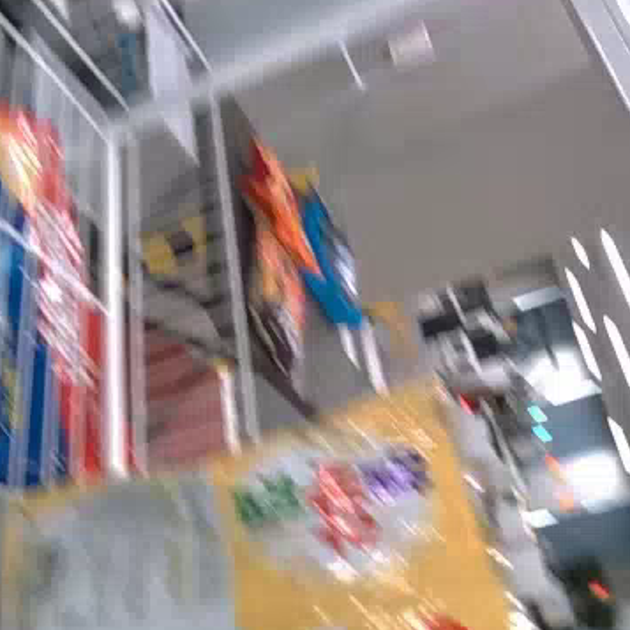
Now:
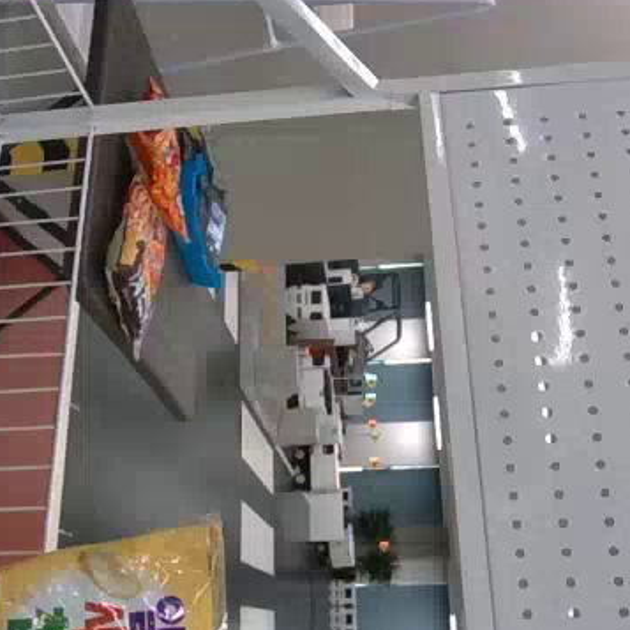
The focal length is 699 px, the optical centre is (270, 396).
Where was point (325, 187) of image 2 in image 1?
[444, 209]
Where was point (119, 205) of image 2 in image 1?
[249, 249]
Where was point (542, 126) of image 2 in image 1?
out of view
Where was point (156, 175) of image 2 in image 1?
[278, 220]
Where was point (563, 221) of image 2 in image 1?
out of view
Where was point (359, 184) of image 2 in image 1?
[478, 195]
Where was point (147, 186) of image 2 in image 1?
[272, 230]
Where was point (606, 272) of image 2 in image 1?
out of view
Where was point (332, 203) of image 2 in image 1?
[455, 223]
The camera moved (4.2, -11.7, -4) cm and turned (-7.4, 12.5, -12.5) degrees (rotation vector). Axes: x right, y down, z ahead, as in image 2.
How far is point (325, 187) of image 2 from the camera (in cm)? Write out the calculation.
Same point in image 1: (444, 209)
Lens distortion: small
With the camera's turn undone = (444, 209) rotated by (7.4, -12.5, 12.5) degrees = (339, 144)
Disparity in y = 144 - 187 = -43 px
Pixels from centre = 144 - 396 = -252 px
Depth = (focal length * move down - pixels from centre * move ahead) / disparity = (699 * (-11.7) - (-252) * (-4)) / (-43) = (-8178.3 - 1008) / (-43) = -9186.3 / (-43) = 213.6 cm
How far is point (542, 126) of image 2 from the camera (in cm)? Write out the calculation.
Same point in image 1: out of view, so can't triangulate
Depth ~ 46.3 cm
